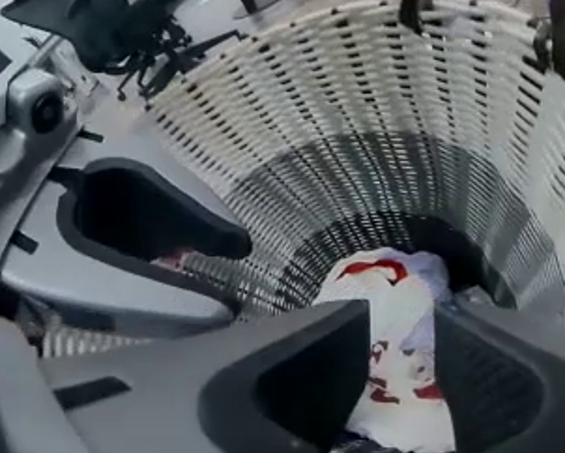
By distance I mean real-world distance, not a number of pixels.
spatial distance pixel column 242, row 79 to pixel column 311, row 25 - 8.9 centimetres.
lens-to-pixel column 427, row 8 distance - 12.3 centimetres.
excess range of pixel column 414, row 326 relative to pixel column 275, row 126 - 6.5 centimetres.
